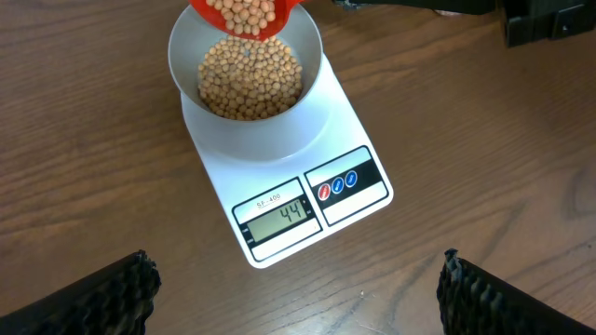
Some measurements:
is the camera less than 40 cm away from the surface at [348, 104]
Return a boolean.
Answer:
True
How far from the camera would you say the scale at pixel [278, 172] is? Measure in cm.
Answer:
28 cm.
Tell me the distance from the camera to the display at pixel [283, 213]. Measure in cm.
Answer:
28 cm.
the depth at the bowl at pixel [308, 87]? Measure in cm.
Answer:
26 cm.
Please tell me the depth of the surface at [336, 244] as seen from the camera. Measure in cm.
Answer:
30 cm.
